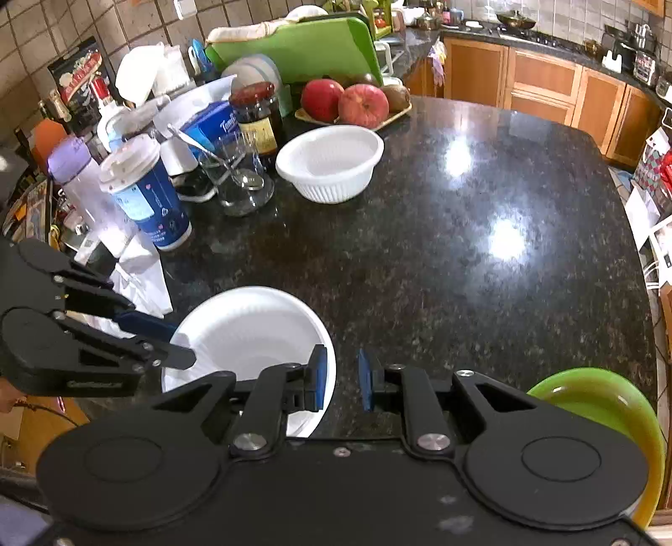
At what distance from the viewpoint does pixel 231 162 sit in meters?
0.39

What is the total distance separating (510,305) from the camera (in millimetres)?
276

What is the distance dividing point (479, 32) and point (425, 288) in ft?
8.54

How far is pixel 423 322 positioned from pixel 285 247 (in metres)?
0.18

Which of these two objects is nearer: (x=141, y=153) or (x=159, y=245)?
(x=141, y=153)

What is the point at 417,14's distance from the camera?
178.4 cm

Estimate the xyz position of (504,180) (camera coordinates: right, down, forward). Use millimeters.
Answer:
(222, -136, 383)

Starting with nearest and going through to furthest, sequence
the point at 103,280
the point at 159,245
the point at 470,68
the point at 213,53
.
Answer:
the point at 103,280 → the point at 159,245 → the point at 213,53 → the point at 470,68

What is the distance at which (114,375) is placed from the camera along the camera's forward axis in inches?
4.77

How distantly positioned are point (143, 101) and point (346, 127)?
391mm

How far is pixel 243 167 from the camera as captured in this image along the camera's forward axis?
39.8cm

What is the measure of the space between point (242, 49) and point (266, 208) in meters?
0.50

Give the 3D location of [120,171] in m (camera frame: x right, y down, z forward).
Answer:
(-0.254, -0.120, 0.270)

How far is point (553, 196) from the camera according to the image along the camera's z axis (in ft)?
1.16

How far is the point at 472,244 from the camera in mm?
326

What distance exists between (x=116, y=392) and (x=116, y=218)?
364 millimetres

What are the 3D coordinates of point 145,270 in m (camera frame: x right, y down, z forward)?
(-0.277, -0.010, 0.370)

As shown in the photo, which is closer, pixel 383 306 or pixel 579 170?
pixel 383 306

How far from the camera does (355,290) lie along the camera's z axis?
0.31 m

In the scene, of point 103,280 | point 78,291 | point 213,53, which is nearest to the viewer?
point 78,291

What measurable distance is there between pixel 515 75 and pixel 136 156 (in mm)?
2675

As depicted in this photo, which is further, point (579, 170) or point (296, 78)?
point (296, 78)

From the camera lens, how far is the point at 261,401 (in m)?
0.07
